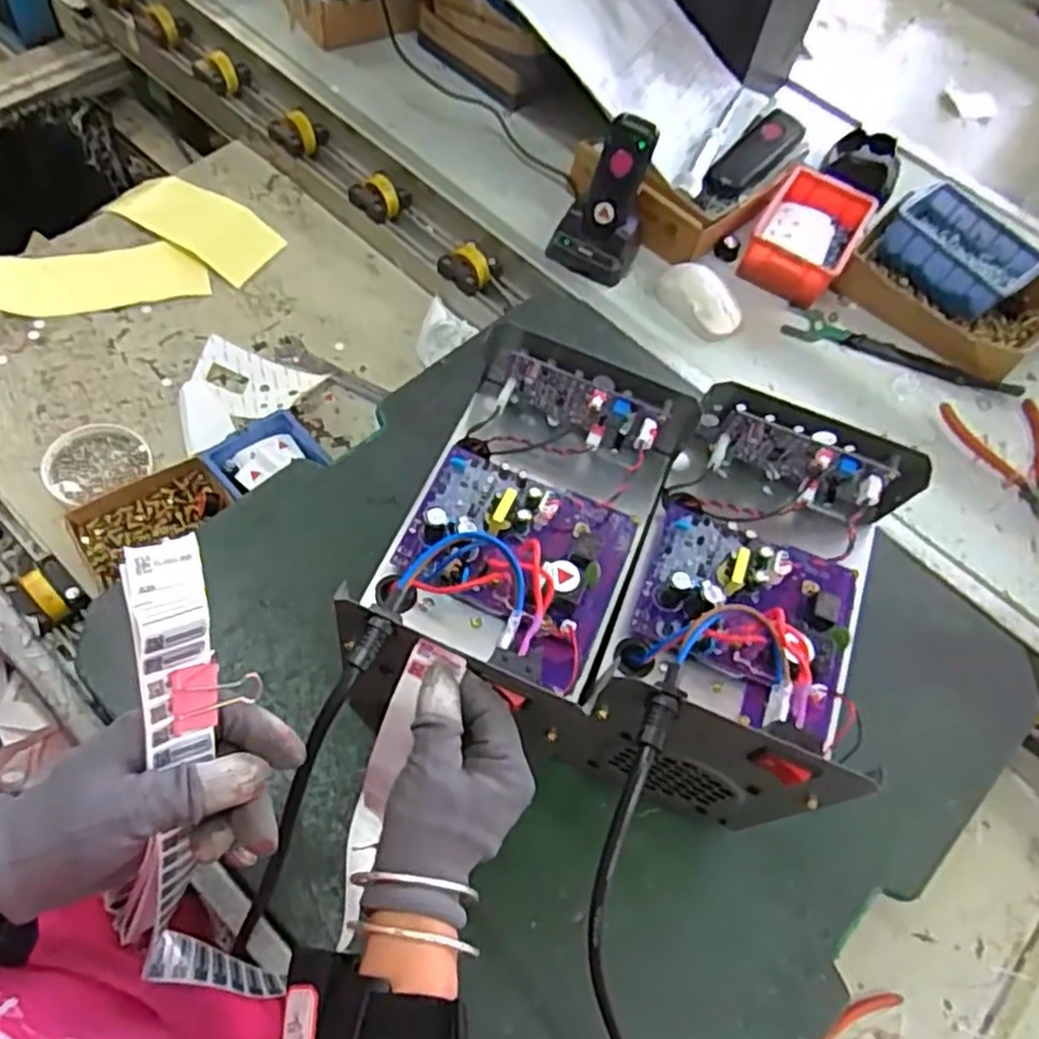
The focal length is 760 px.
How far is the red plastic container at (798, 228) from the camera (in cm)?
83.5
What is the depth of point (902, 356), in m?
0.801
